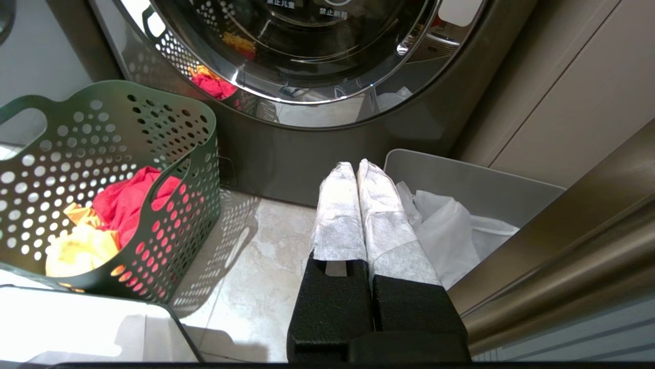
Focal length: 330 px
Give me the direct distance from pixel <307, 27> to the grey bin at <476, 185>. No need to be exact.

Roughly 43cm

distance from pixel <526, 155> to pixel <297, 129>? No need to be exact.

Roughly 42cm

what is distance of the grey bin at <476, 185> to the camera
No need to be exact.

Roughly 65cm

please estimate depth for pixel <260, 76>
No need to be exact.

Roughly 56cm

Looking at this photo, what's the depth of pixel <297, 129>? No need to be exact.

Roughly 64cm

Does the camera see pixel <479, 58> from a shorter distance than pixel <182, 111>?

Yes

